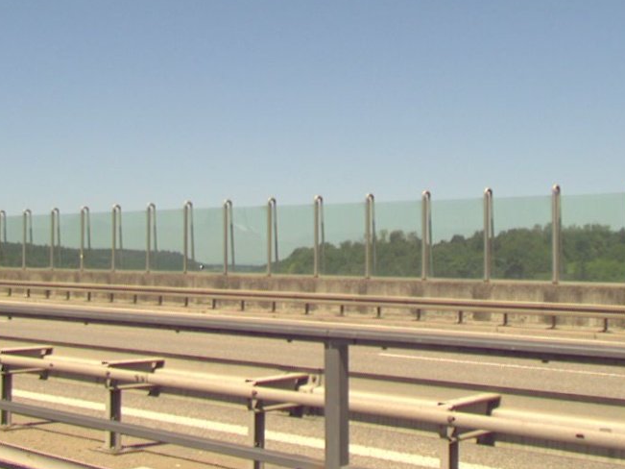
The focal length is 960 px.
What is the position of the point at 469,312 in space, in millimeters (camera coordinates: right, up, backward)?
(4075, -1988, -25197)

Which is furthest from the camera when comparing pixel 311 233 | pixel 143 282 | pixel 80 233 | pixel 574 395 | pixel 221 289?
pixel 80 233

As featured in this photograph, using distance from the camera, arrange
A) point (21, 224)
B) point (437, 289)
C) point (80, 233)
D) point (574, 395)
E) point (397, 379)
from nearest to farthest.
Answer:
point (574, 395) < point (397, 379) < point (437, 289) < point (80, 233) < point (21, 224)

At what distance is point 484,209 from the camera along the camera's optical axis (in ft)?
86.7

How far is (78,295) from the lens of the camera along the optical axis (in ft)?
117

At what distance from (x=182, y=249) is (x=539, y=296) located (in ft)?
44.6

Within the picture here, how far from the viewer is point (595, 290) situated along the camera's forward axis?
24.5 meters

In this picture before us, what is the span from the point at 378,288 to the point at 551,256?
549 cm

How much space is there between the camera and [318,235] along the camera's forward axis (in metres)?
30.3

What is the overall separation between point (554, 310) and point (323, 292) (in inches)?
325

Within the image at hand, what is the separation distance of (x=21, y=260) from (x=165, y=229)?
8.80m

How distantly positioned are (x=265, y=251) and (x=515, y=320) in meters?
9.07

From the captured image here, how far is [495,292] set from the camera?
26064mm

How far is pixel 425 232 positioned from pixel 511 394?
15768 millimetres

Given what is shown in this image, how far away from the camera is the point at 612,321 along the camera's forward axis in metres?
22.9

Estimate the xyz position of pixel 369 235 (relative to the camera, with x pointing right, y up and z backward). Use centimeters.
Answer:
(168, -4, -2906)

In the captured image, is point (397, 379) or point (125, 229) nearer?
point (397, 379)

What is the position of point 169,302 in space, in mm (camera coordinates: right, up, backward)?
(-4897, -2239, -32516)

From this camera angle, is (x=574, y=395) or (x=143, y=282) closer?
(x=574, y=395)

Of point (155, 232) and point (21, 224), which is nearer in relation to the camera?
point (155, 232)

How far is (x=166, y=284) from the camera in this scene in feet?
113

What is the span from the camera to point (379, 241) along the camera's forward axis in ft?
94.9

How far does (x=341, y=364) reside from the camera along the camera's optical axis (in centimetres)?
1553
